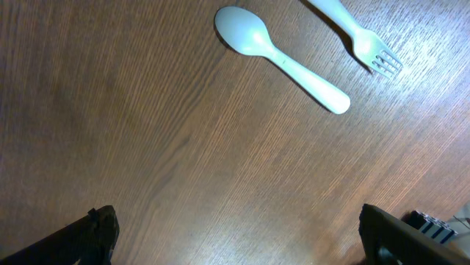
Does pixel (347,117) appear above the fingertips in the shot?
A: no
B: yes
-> B
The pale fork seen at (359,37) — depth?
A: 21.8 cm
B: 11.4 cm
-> A
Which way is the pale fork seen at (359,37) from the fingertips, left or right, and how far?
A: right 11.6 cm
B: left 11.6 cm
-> A
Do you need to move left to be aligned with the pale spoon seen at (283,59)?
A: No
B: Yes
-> A
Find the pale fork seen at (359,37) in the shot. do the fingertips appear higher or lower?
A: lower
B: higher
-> A
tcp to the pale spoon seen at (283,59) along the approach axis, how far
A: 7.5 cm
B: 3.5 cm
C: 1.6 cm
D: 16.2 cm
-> D
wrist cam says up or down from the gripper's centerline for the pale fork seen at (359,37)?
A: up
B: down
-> A
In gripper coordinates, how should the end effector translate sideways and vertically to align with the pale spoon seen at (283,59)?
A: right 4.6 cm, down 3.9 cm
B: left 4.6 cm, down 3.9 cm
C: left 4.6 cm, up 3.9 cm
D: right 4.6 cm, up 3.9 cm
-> D
